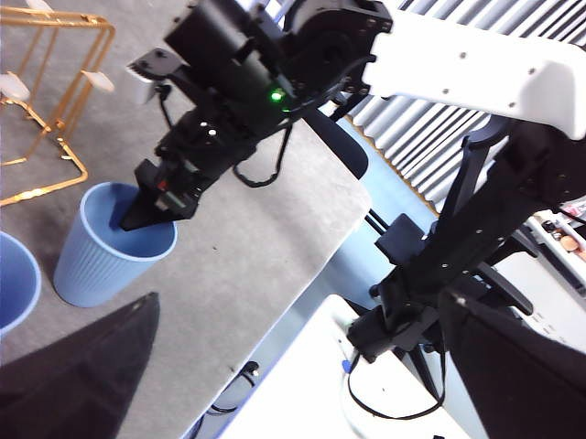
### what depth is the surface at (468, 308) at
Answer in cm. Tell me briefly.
In this image, the depth of the surface at (468, 308) is roughly 11.4 cm.

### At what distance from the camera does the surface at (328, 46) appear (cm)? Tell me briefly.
The surface at (328, 46) has a depth from the camera of 28.5 cm.

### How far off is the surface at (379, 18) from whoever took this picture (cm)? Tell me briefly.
In this image, the depth of the surface at (379, 18) is roughly 27.5 cm.

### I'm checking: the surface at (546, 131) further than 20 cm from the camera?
yes

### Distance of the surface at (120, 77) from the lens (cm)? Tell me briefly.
In camera coordinates, the surface at (120, 77) has a depth of 63.5 cm.

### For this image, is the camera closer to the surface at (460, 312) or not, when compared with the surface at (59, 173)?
yes

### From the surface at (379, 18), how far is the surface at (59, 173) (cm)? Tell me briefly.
Measured point to point, the surface at (379, 18) and the surface at (59, 173) are 38.6 cm apart.

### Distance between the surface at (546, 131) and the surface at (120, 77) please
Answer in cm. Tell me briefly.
The distance from the surface at (546, 131) to the surface at (120, 77) is 57.4 cm.

